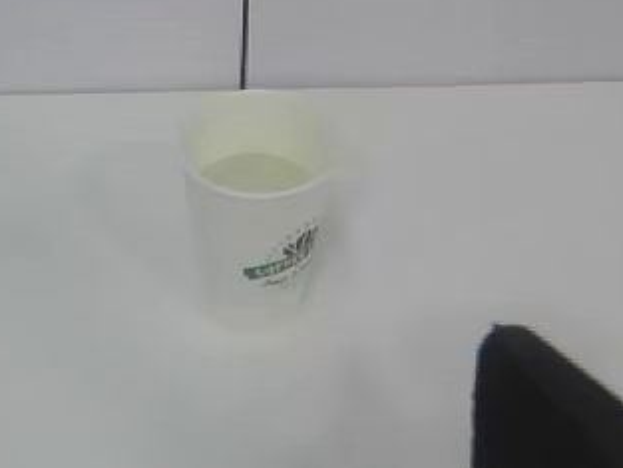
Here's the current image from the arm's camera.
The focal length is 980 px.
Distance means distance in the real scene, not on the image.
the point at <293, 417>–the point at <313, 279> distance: 10 cm
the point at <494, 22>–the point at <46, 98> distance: 33 cm
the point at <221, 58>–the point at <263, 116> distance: 20 cm
